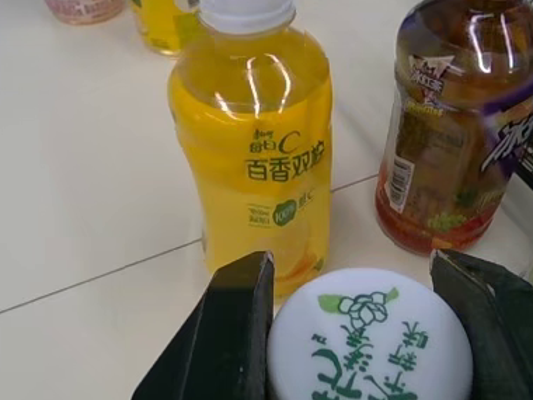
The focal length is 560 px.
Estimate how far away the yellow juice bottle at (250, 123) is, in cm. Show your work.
Physical size ~ 5.6 cm
Opposite edges: (173, 123), (330, 123)
Size in the image = 330 - 173 = 157 px
Distance = focal length * physical size / size in the image = 560 * 5.6 / 157 = 20.0 cm
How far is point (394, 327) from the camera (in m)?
0.081
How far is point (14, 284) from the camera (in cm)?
27.9
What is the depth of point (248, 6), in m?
0.169
